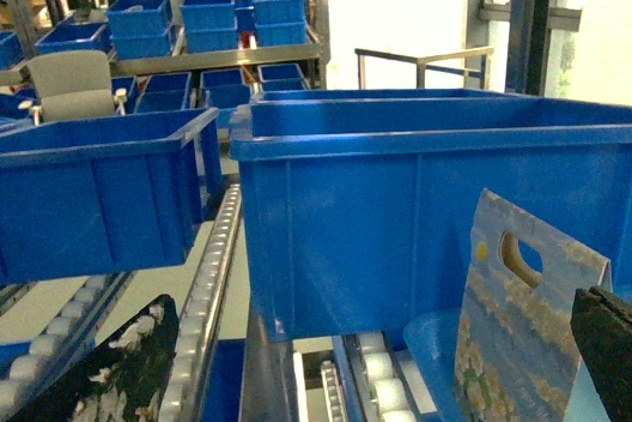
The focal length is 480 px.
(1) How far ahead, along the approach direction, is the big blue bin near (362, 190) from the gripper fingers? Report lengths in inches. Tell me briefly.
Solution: Looks like 9.7 inches.
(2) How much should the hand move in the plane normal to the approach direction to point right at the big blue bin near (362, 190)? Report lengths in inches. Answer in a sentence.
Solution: It's 0.5 inches right and 4.4 inches down in the gripper's frame.
